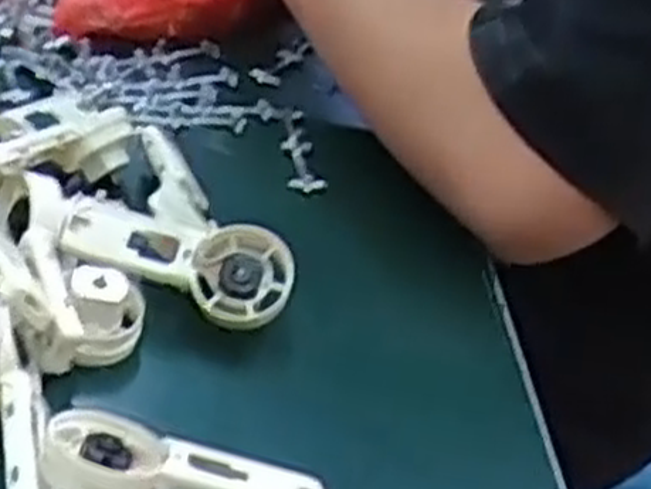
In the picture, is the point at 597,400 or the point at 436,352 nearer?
the point at 436,352

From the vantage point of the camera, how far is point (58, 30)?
0.585 metres

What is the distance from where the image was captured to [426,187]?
543mm

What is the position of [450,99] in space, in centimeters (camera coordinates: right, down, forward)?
(5.5, -6.5, 50.9)

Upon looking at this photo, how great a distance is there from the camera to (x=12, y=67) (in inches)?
22.34

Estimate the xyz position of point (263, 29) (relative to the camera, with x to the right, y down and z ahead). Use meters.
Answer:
(-0.036, -0.124, 0.638)

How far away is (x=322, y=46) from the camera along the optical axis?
57.7cm

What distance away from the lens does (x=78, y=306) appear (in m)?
0.411

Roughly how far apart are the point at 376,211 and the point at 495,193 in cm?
5.4

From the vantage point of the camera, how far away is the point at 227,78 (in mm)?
601

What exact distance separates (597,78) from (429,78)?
0.246ft

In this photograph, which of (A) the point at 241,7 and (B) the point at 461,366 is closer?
(B) the point at 461,366

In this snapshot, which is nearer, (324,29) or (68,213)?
(68,213)

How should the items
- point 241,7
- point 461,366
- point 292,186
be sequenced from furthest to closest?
point 241,7 → point 292,186 → point 461,366

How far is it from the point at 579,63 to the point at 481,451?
0.547 feet

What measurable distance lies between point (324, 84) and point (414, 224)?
13.7 cm

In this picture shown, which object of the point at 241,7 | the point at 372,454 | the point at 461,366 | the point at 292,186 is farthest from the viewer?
the point at 241,7

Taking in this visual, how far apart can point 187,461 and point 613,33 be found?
0.250 m

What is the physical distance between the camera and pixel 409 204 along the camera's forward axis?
531 mm

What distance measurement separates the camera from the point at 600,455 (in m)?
0.739

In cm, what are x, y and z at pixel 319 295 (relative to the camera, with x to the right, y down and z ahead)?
(-0.3, 2.1, 46.3)

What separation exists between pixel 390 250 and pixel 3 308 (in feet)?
0.622

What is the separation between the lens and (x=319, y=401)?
427mm
